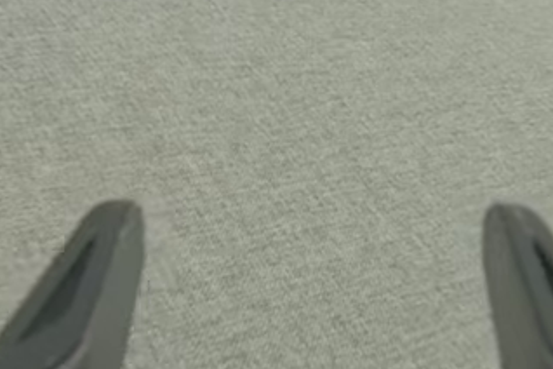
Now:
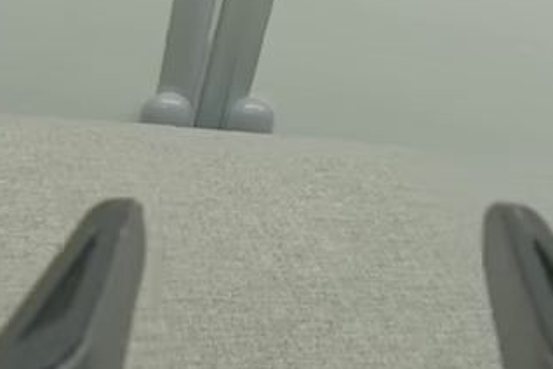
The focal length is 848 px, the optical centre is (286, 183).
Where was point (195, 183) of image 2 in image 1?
out of view
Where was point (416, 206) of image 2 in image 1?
out of view
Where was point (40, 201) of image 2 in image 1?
out of view
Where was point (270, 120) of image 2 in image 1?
out of view
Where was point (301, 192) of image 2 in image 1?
out of view
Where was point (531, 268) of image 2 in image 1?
on the gripper
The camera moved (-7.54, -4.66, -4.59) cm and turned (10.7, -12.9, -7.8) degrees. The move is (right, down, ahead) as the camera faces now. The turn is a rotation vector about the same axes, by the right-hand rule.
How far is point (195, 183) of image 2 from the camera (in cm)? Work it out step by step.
Match in image 1: out of view, so can't triangulate
Estimated depth ~ 32.5 cm
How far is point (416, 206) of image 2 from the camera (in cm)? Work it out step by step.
Match in image 1: out of view, so can't triangulate
Estimated depth ~ 35.1 cm
